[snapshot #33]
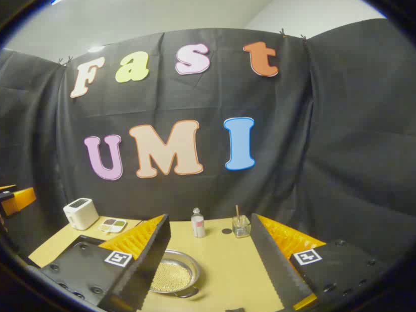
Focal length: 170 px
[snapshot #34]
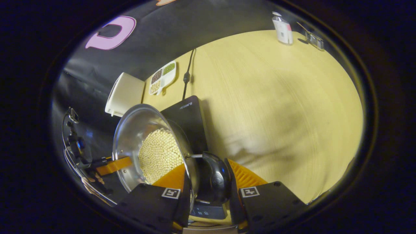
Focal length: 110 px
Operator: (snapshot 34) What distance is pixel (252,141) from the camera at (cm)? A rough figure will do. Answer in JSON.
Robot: {"answer_cm": 19}
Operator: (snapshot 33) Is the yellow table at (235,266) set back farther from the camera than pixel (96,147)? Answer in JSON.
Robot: {"answer": false}
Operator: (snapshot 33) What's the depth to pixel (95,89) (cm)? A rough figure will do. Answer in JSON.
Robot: {"answer_cm": 70}
